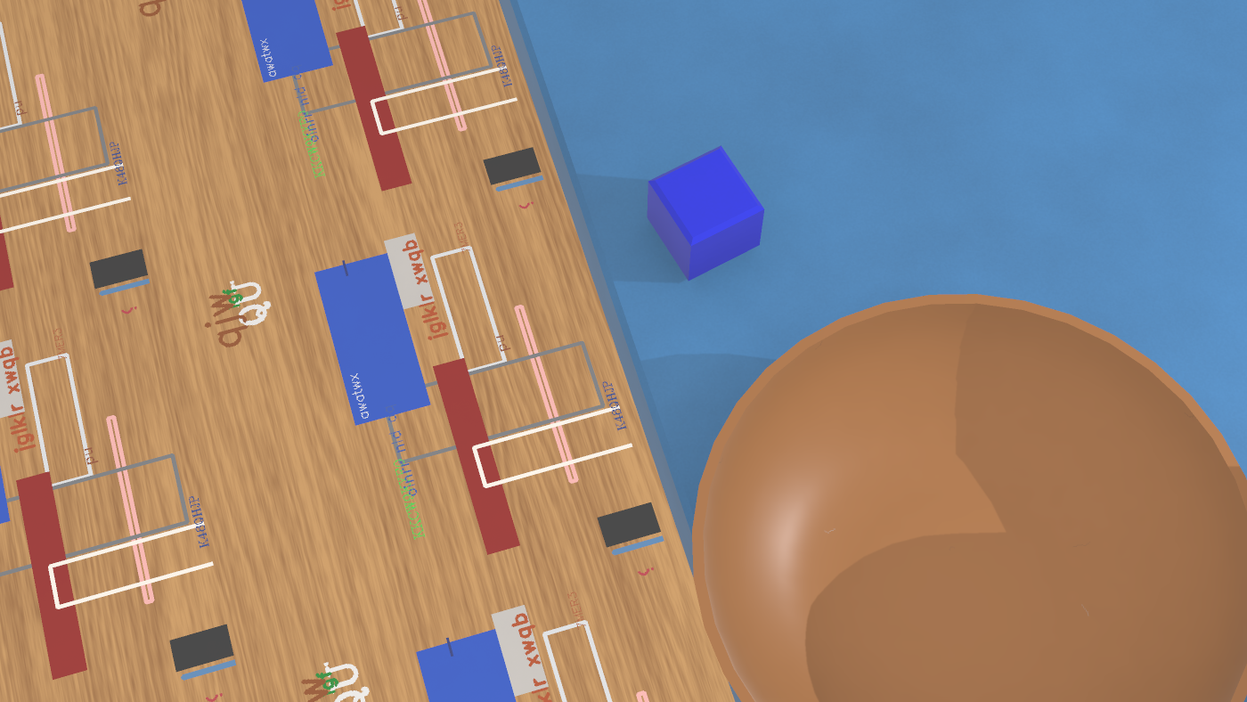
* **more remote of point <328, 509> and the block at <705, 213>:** point <328, 509>
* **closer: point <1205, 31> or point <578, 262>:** point <1205, 31>
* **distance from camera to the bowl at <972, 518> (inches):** 22
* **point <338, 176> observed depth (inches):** 54
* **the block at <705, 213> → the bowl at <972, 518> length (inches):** 5
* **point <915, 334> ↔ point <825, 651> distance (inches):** 4
